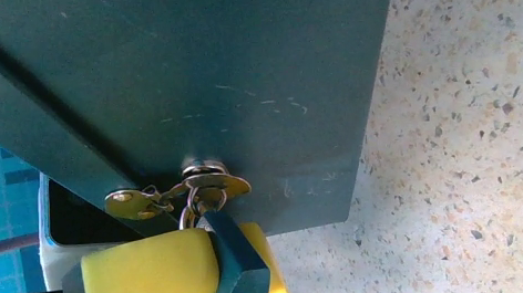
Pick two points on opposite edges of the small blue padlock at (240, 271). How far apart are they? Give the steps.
True span ~ 1.2 cm
Edge pixels: (220, 273), (270, 270)
Apparent span = sqrt((270 - 220)**2 + (273 - 270)**2) = 50 px
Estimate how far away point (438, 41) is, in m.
0.134
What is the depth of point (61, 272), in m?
0.174
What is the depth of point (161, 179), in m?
0.113
